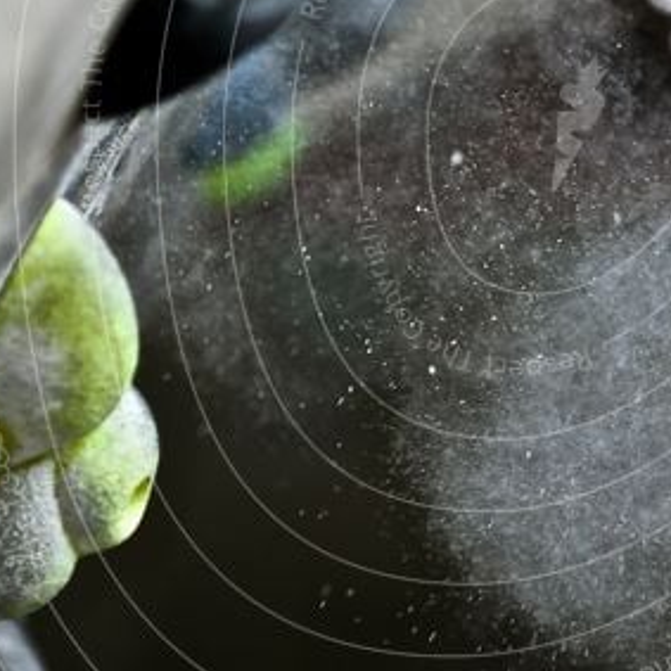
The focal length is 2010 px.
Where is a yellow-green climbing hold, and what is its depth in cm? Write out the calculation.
Location: (55, 340)
Endpoints: (24, 461), (84, 219)
Size in pixels = sqrt((84 - 24)**2 + (461 - 219)**2) = 249 px
Physical size ~ 9.0 cm
Distance = focal length * physical size / size in pixels = 2010 * 9.0 / 249 = 72.7 cm
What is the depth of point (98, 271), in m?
0.727
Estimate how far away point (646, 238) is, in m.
0.735
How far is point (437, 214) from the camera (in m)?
0.734
